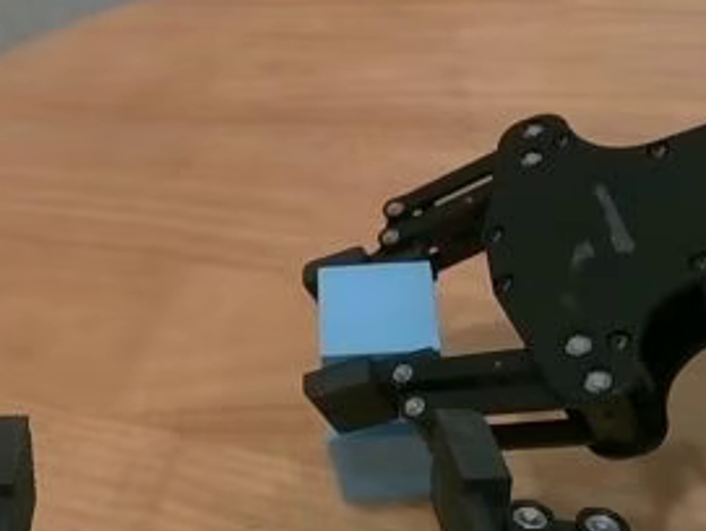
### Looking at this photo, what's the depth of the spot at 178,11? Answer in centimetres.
Approximately 53.1 cm.

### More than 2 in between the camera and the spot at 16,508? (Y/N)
Y.

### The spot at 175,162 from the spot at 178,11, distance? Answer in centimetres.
Approximately 12.7 cm.

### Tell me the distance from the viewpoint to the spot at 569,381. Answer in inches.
Approximately 9.0 in.

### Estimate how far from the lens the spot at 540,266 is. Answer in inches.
Approximately 9.9 in.

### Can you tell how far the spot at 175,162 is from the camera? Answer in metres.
Approximately 0.443 m.

